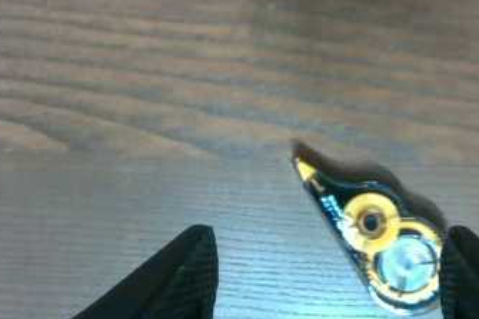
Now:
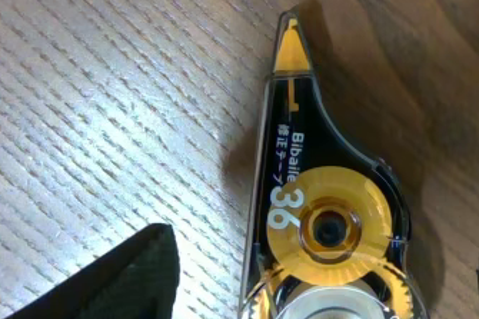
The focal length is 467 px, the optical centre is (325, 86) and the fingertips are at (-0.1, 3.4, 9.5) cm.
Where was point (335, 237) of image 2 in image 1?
[375, 224]
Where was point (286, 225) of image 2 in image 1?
[353, 234]
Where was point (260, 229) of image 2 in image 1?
[345, 244]
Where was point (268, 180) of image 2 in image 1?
[331, 222]
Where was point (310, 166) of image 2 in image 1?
[344, 205]
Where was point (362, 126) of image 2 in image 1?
[354, 175]
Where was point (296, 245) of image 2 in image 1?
[363, 239]
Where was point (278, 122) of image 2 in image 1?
[319, 198]
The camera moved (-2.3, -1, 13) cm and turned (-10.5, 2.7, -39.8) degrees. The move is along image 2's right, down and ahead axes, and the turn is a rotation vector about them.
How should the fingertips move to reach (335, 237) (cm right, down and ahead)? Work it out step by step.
In image 1: (375, 224)
Lens distortion: small
Corrected for the turn = (375, 224) rotated by (10.5, -2.7, 39.8) degrees = (285, 134)
Disparity in y = 134 − 237 = -103 px
Pixels from centre = 134 − 86 = 48 px
Depth = (focal length × move down − pixels from centre × move ahead) ÷ disparity = (467 × (-1) − 48 × 13) ÷ (-103) = (-467 − 624) ÷ (-103) = -1091 ÷ (-103) = 10.6 cm
Right of the camera = (x − centre x) × depth ÷ focal length = (335 − 325) × 10.6 ÷ 467 = 0.2 cm
Down from the camera = (y − centre y) × depth ÷ focal length = (237 − 86) × 10.6 ÷ 467 = 3.4 cm
From the fingertips = (right, down, depth) − fingertips = (0.2, 3.4, 10.6) − (-0.1, 3.4, 9.5) = (0.3, 0.0, 1.1) cm
Is that point where the fingertips would close? maybe
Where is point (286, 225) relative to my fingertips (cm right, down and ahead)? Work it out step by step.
In image 1: (353, 234)
Lens distortion: small
Corrected for the turn = (353, 234) rotated by (10.5, -2.7, 39.8) degrees = (262, 128)
Disparity in y = 128 − 225 = -97 px
Pixels from centre = 128 − 86 = 42 px
Depth = (focal length × move down − pixels from centre × move ahead) ÷ disparity = (467 × (-1) − 42 × 13) ÷ (-97) = (-467 − 546) ÷ (-97) = -1013 ÷ (-97) = 10.4 cm
Right of the camera = (x − centre x) × depth ÷ focal length = (286 − 325) × 10.4 ÷ 467 = -0.9 cm
Down from the camera = (y − centre y) × depth ÷ focal length = (225 − 86) × 10.4 ÷ 467 = 3.1 cm
From the fingertips = (right, down, depth) − fingertips = (-0.9, 3.1, 10.4) − (-0.1, 3.4, 9.5) = (-0.8, -0.3, 0.9) cm
Is that point where the fingertips would close? maybe
